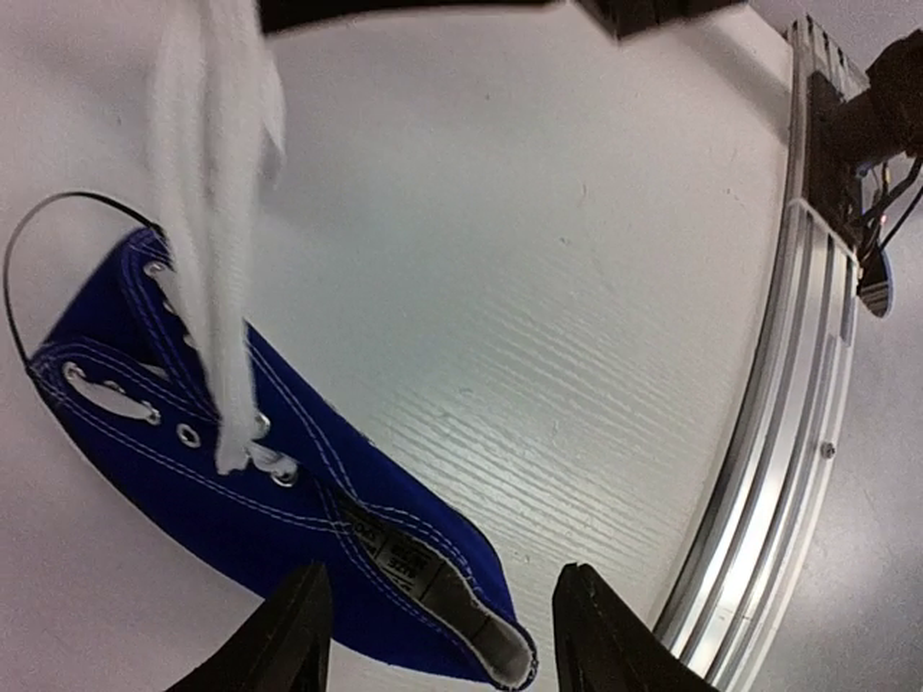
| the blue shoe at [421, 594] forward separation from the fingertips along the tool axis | 3 centimetres |
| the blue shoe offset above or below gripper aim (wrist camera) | 5 centimetres down |
